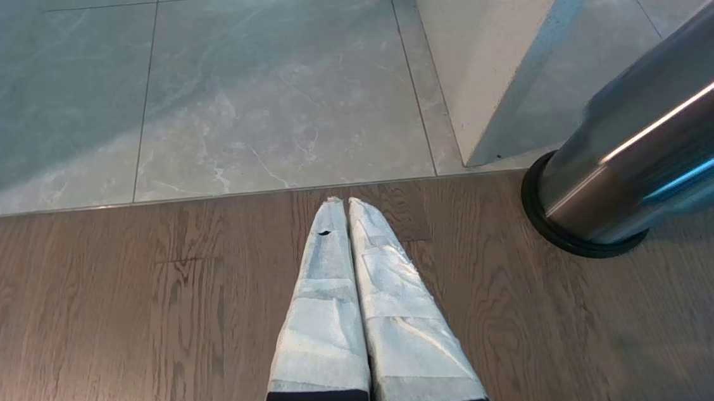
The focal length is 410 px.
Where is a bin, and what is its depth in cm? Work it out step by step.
Position in the image: (618, 170)
Edges: (602, 88), (695, 205)
Apparent span = sqrt((695 - 602)**2 + (205 - 88)**2) = 149 px
True span ~ 20.7 cm
Depth = focal length * true span / apparent span = 410 * 20.7 / 149 = 57.0 cm
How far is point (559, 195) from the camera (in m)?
0.704
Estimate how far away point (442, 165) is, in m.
0.833
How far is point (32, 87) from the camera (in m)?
0.954
